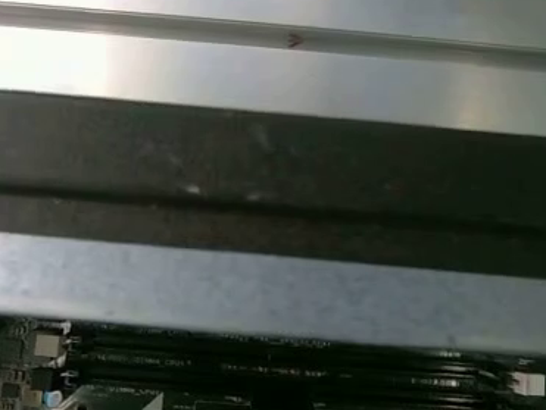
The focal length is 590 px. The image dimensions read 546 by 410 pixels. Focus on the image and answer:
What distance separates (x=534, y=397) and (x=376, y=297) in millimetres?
174

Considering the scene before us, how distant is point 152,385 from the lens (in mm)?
191

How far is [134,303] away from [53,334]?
141 mm

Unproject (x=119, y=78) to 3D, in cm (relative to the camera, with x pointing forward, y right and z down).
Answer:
(22.4, -6.0, -5.0)

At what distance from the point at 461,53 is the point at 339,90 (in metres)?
0.053

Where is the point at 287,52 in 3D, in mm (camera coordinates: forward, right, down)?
(233, 6, -61)

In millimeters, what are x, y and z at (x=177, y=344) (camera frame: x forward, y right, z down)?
(192, -31, 46)

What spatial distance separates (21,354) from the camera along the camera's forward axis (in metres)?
0.189

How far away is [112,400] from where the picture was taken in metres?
0.190

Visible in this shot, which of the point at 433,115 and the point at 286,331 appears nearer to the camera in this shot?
the point at 286,331

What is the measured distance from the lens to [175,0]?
0.228 meters

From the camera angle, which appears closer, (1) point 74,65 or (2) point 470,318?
(2) point 470,318

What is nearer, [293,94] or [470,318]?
[470,318]

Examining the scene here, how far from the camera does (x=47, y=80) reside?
0.727 ft

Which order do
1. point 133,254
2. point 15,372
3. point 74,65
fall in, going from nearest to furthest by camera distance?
1. point 133,254
2. point 15,372
3. point 74,65

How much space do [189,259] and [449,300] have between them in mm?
22

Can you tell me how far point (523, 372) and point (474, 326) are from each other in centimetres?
15.3

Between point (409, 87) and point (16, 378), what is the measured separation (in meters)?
0.179

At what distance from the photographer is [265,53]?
9.11 inches

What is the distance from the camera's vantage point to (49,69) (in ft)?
0.728

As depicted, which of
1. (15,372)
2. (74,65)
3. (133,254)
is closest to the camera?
(133,254)

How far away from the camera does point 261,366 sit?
0.635ft

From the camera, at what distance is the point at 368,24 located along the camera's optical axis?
0.234 m
